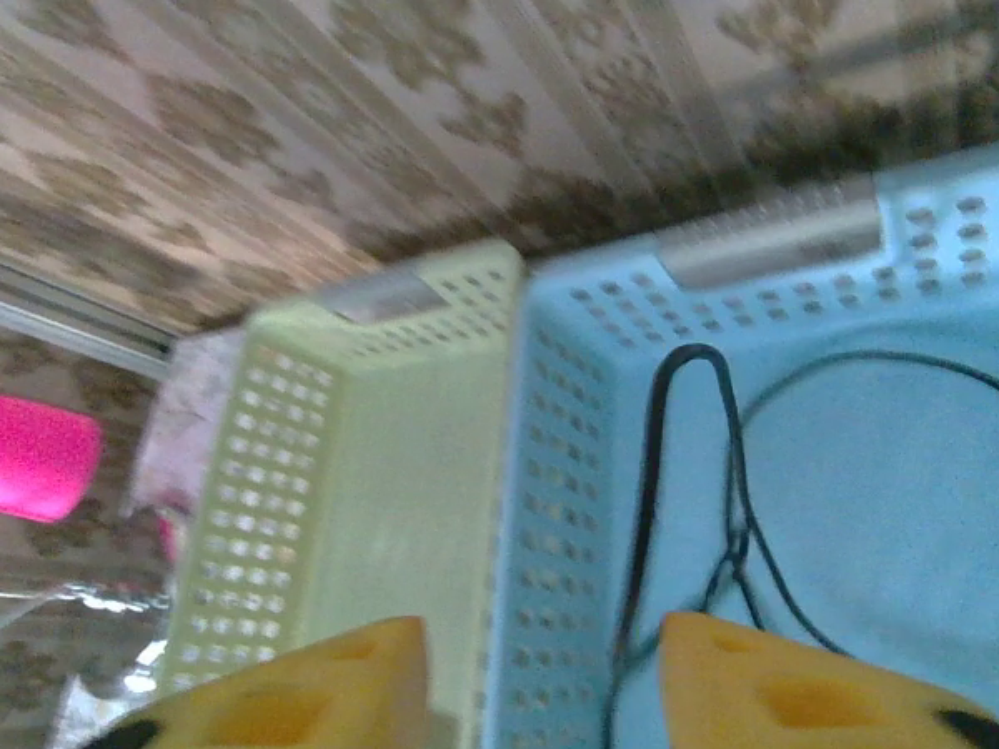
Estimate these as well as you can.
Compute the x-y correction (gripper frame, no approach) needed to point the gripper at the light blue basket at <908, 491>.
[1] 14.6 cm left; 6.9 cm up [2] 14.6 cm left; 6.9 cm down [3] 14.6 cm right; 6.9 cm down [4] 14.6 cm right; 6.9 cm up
3
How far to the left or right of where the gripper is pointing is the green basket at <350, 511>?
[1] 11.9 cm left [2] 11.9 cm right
1
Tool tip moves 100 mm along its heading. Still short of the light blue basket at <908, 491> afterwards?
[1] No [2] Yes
2
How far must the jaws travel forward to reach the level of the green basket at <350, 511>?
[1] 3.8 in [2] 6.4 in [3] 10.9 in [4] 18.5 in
3
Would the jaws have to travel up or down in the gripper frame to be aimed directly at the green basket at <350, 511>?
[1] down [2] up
1
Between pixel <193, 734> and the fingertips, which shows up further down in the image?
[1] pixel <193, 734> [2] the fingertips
1
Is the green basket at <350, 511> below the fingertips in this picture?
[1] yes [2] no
2
